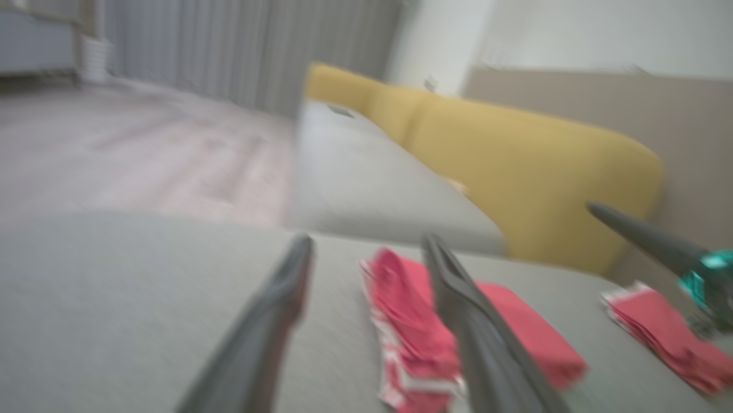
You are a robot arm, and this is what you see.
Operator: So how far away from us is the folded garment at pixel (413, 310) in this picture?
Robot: About 0.8 feet.
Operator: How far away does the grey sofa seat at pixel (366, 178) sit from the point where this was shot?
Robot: About 2.6 feet.
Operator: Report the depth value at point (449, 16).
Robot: About 7.1 feet.
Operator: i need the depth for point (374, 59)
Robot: About 11.3 feet.
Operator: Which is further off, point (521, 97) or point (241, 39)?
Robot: Point (241, 39).
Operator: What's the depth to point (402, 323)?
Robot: About 0.7 feet.
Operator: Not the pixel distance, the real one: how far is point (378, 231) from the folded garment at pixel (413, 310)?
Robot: About 1.4 feet.
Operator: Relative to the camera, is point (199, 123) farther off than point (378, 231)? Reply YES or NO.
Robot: YES.
